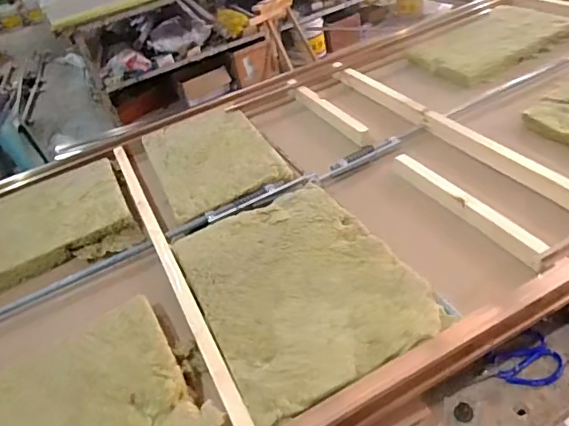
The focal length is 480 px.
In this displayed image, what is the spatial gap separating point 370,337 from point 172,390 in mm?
296

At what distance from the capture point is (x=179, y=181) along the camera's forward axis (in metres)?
1.14

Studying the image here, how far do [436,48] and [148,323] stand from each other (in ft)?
3.96

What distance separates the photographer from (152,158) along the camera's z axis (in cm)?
126.6

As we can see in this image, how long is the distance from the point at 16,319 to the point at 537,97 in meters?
1.28

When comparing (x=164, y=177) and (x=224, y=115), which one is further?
(x=224, y=115)

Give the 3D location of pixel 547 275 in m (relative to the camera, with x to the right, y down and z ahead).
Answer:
(0.398, 0.095, 0.732)

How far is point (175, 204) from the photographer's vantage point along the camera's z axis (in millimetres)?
1070

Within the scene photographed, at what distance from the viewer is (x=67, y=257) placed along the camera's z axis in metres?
1.05

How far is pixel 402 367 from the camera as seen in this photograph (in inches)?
25.99

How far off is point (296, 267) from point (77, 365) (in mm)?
394

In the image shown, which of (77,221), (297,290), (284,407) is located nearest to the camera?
(284,407)

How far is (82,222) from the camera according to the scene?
1.08 meters

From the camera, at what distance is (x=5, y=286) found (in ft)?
3.40

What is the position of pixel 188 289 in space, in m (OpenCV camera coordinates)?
(-0.171, 0.136, 0.853)

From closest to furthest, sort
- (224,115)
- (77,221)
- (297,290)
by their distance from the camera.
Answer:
(297,290)
(77,221)
(224,115)

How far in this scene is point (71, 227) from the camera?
1.07 m

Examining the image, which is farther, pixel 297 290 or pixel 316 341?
pixel 297 290

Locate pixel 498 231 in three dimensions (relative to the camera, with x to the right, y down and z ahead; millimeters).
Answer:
(379, 33, 854)

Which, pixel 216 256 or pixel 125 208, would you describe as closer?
pixel 216 256

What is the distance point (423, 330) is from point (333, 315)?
0.14m

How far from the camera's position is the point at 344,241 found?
0.87m

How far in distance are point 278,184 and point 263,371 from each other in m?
0.49
